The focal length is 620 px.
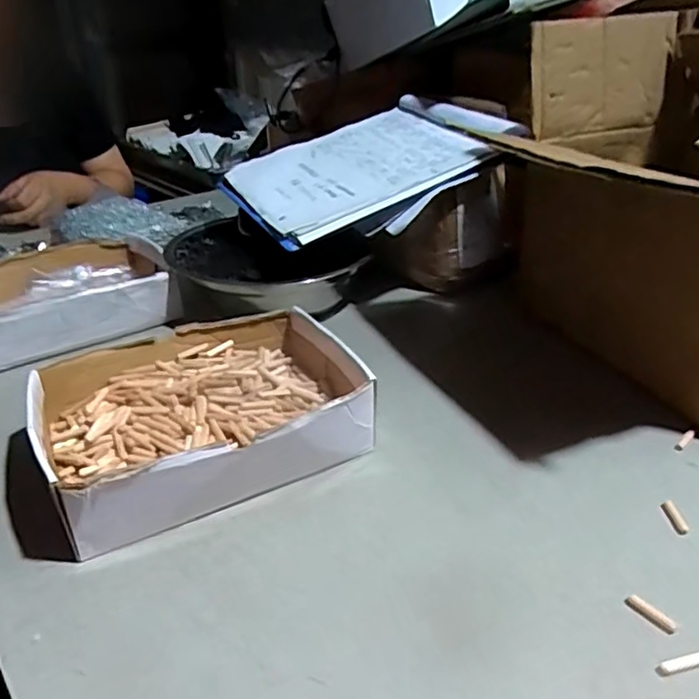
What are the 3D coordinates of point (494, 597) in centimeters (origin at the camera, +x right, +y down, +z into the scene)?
(9.1, 15.4, 38.3)

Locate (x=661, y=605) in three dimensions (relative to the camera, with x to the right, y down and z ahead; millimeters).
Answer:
(194, 159, 383)

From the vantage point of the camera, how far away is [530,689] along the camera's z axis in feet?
1.10

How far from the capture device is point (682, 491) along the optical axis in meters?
0.47

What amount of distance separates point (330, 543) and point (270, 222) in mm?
389

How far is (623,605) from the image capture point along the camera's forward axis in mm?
381

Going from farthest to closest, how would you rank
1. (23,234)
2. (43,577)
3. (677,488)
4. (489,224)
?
(23,234) → (489,224) → (677,488) → (43,577)

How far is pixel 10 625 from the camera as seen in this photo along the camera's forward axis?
371 millimetres

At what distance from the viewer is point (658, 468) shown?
1.621 feet

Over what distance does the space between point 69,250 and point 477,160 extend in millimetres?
531

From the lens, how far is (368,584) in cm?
39.5

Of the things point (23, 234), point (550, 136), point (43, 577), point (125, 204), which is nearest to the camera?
point (43, 577)

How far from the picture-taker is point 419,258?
2.548ft

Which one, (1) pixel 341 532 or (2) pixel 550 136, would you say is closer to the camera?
(1) pixel 341 532

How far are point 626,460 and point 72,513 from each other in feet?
1.37

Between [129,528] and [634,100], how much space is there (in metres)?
0.66

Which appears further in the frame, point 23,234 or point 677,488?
point 23,234

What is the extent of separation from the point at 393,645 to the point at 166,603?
14.3 centimetres

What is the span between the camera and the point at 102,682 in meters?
0.34

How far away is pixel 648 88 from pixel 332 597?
62.9 centimetres

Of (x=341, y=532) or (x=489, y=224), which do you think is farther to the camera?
(x=489, y=224)

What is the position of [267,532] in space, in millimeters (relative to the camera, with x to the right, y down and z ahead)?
(-59, 132, 443)

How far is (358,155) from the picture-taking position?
0.77m
